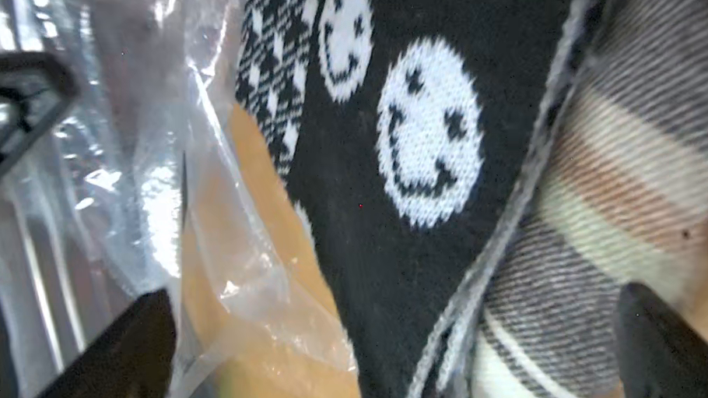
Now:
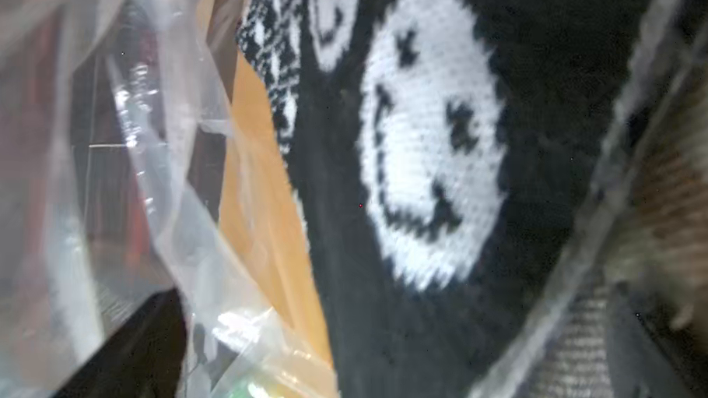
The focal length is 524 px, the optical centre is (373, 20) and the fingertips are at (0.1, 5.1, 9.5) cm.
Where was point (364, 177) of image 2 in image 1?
[382, 169]
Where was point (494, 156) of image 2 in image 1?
[476, 139]
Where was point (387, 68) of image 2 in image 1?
[399, 94]
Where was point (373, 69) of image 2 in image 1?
[387, 96]
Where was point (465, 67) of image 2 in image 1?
[457, 90]
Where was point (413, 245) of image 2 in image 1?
[423, 202]
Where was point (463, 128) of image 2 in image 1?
[456, 125]
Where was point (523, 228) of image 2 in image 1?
[494, 175]
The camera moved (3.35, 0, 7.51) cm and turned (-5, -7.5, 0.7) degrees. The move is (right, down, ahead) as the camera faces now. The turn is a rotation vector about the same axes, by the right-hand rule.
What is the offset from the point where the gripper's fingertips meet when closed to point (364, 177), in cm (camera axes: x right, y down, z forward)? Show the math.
Same point in image 1: (382, 169)
Lens distortion: small
Corrected for the turn = (382, 169) rotated by (5, 7.5, -0.7) degrees = (452, 121)
Disparity in x = 452 − 364 = 88 px
Pixels from centre = 452 − 373 = 79 px
Depth = (focal length × move right − pixels from centre × move ahead) ÷ disparity = (524 × 3.35 − 79 × 7.51) ÷ 88 = (1755.4 − 593.29) ÷ 88 = 1162.11 ÷ 88 = 13.2 cm
Right of the camera ≈ -0.2 cm
Down from the camera ≈ 3.7 cm
From the fingertips = (right, down, depth) − fingertips = (-0.2, 3.7, 13.2) − (0.1, 5.1, 9.5) = (-0.3, -1.4, 3.7) cm
Would the fingertips close on that exact spot? no
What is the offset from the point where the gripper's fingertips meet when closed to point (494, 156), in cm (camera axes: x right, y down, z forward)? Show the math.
Same point in image 1: (476, 139)
Lens distortion: small, but non-square pixels can throw off triangulation
Depth by eye ≈ 9.7 cm
Right of the camera ≈ 2.2 cm
Down from the camera ≈ 2.3 cm
From the fingertips = (right, down, depth) − fingertips = (2.2, 2.3, 9.7) − (0.1, 5.1, 9.5) = (2.1, -2.8, 0.2) cm
Would the fingertips close on that exact spot? no
